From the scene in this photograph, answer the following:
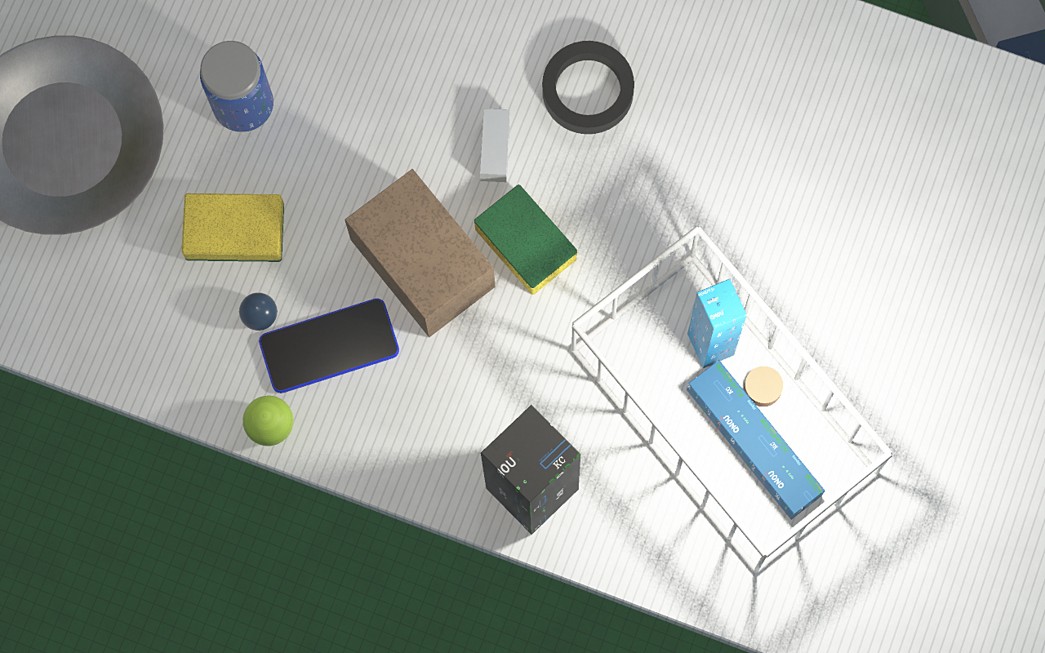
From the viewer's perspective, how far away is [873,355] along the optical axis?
271.5 centimetres

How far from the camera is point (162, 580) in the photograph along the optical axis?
331.5cm

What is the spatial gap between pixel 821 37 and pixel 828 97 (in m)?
0.07

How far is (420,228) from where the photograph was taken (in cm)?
267.0

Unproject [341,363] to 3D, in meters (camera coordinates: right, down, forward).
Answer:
(-0.205, 0.042, 2.712)

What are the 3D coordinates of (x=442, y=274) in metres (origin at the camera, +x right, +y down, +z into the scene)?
(-0.089, -0.058, 2.656)

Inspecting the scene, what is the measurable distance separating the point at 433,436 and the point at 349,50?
475mm

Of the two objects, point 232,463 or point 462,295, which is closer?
point 462,295

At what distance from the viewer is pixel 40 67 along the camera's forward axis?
110.25 inches

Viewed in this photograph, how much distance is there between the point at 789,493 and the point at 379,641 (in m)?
0.85

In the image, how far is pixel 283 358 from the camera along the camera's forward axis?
8.906ft

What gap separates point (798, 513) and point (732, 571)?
9.8cm

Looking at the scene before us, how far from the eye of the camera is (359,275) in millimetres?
2746

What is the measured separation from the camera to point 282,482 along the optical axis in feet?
10.98

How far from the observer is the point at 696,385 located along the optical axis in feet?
8.77

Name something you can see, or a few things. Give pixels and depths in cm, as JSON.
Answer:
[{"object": "sponge", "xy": [233, 227], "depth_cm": 272.9}, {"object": "ball", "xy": [268, 420], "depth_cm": 264.9}]
